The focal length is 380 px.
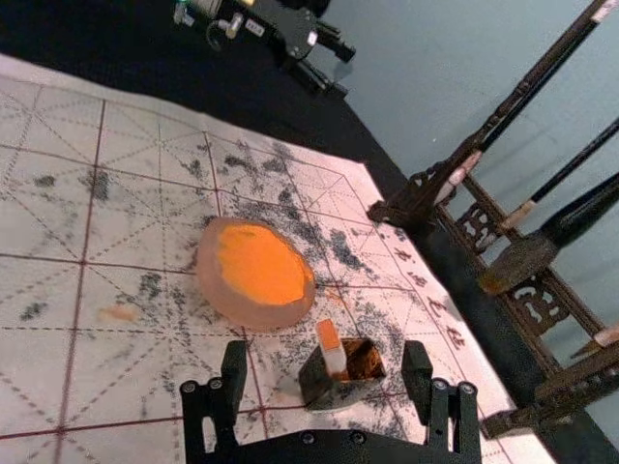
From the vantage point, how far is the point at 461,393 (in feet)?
0.445

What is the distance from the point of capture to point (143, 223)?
0.906 feet

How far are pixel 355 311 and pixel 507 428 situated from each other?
0.460 feet

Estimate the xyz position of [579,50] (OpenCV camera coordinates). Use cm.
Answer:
(32.1, -21.4, 44.4)

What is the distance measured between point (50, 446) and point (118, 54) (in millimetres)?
423

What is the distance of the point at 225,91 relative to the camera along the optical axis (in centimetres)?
52.1

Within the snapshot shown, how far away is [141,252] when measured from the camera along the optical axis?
258mm

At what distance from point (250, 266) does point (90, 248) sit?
10.3 centimetres

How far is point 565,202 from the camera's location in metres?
0.435

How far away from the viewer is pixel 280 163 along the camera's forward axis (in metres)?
0.449

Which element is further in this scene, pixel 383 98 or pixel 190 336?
pixel 383 98

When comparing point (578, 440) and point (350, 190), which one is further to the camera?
point (350, 190)

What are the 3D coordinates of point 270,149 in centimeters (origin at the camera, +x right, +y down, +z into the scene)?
(-4.5, -10.1, 46.3)

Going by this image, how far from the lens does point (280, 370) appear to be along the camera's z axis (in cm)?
24.5

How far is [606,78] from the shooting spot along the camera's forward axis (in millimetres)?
420

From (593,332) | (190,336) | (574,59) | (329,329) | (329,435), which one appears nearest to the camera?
(329,435)

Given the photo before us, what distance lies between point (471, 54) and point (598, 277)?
36.2 centimetres

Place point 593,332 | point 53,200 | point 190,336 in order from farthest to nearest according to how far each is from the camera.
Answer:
point 593,332 → point 53,200 → point 190,336

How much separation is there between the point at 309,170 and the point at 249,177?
0.338 feet

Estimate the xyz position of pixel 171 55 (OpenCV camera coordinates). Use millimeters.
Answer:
(-184, -240, 513)

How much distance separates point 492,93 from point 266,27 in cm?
34.2

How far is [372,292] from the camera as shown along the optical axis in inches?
13.92

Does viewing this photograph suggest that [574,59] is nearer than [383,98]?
Yes
